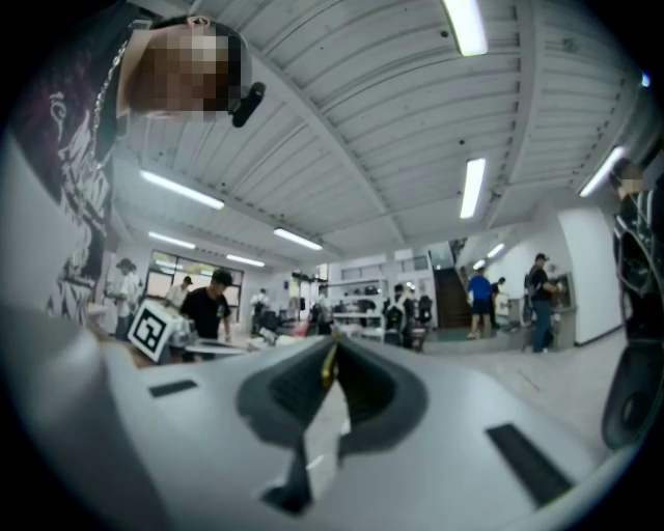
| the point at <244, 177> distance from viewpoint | 6.2 ft |
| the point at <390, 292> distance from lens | 12.7 ft |
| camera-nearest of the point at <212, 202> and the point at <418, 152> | the point at <418, 152> |
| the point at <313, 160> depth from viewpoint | 5.7 ft |
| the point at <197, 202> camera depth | 7.4 ft |
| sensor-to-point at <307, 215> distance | 9.7 ft |
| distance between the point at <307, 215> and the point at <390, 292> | 9.2 ft |
